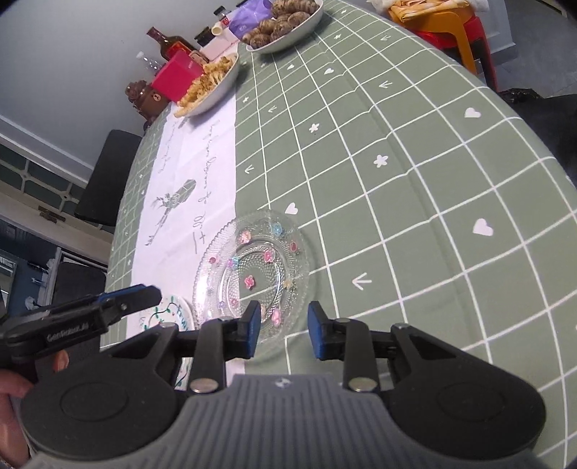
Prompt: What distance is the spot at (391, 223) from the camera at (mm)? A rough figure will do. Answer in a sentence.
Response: By my estimate, the spot at (391, 223) is 194 mm from the camera.

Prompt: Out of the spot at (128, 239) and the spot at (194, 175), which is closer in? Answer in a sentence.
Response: Of the spot at (128, 239) and the spot at (194, 175), the one in front from the camera's view is the spot at (194, 175).

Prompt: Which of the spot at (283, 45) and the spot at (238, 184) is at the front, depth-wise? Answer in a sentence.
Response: Between the spot at (283, 45) and the spot at (238, 184), the one closer to the camera is the spot at (238, 184).

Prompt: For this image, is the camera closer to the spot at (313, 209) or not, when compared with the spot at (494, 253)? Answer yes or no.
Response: no

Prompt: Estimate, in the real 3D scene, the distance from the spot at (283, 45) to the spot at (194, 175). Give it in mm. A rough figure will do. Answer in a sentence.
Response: The straight-line distance between the spot at (283, 45) and the spot at (194, 175) is 285 mm.

